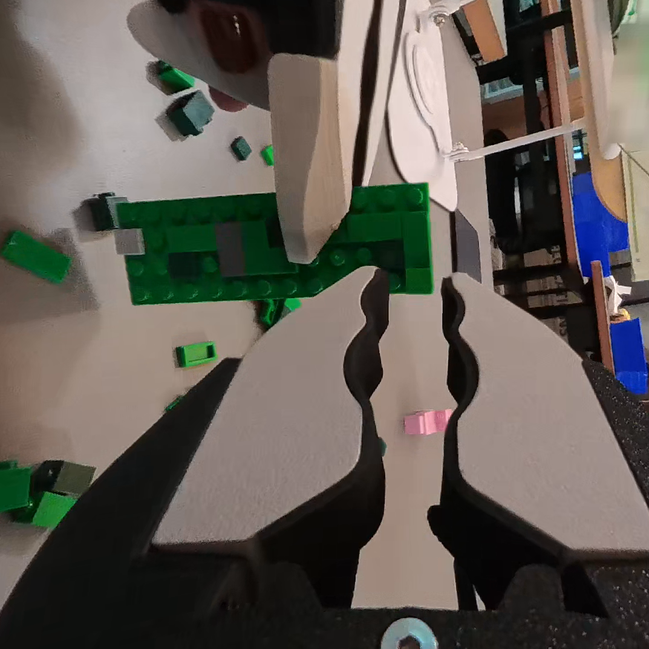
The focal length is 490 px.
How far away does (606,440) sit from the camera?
7.1 cm

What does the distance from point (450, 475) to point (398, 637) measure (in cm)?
2.5

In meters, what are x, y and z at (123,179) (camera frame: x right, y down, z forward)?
(-0.066, -0.050, 0.183)

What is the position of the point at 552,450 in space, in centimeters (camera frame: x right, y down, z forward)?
(3.6, 1.9, 7.1)

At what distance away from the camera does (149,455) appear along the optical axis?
8.1 cm

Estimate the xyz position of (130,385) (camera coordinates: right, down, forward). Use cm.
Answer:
(-6.1, 2.0, 17.8)

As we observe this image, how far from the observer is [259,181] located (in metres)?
0.24

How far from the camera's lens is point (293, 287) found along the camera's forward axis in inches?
5.98

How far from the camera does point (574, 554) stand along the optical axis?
0.189 feet

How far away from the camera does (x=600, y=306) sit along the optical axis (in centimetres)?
146.5

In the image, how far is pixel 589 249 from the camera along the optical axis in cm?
163.2

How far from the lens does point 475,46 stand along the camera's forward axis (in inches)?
26.71

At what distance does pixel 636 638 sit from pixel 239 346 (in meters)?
0.19

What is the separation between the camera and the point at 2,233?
15.1 centimetres
